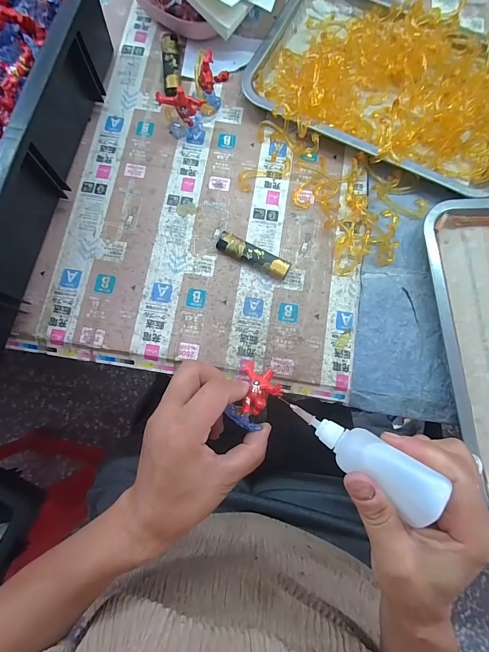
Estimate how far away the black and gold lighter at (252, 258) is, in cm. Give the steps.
Edge pixels: (217, 239), (288, 273)
Real size ≈ 8.2 cm
Size in pixels = √((288 − 217)² + (273 − 239)²) = 79 px
Focal length ≈ 320 px
Distance from the camera = focal length × real size / size in pixels = 320 × 8.2 / 79 = 33.2 cm
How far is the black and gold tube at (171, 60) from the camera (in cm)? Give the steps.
Edge pixels: (169, 32), (173, 96)
Real size ≈ 7.5 cm
Size in pixels = √((173 − 169)² + (96 − 32)²) = 64 px
Distance from the camera = focal length × real size / size in pixels = 320 × 7.5 / 64 = 37.5 cm
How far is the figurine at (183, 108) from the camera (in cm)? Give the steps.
Edge pixels: (157, 92), (194, 116)
Real size ≈ 4.8 cm
Size in pixels = √((194 − 157)² + (116 − 92)²) = 44 px
Distance from the camera = focal length × real size / size in pixels = 320 × 4.8 / 44 = 34.9 cm
